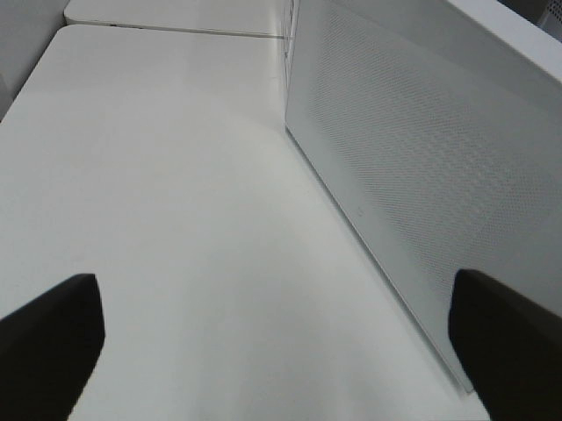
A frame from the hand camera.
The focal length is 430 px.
Operator: Using depth, how far is point (x=90, y=341) from point (x=557, y=117) in m? Tell me briefly.
Robot: Around 0.212 m, point to point.
Operator: Between point (x=262, y=45) and point (x=313, y=100), how far is it in m? Answer in a sentence.
Robot: I'd say 0.245 m.
Operator: Tell which is farther away: point (x=313, y=100) or point (x=557, y=117). Answer in a sentence.
Robot: Point (x=313, y=100) is the farther one.
Operator: How much further from the lens than point (x=68, y=323) is point (x=517, y=174) in m? Tell me briefly.
Robot: Roughly 0.130 m.
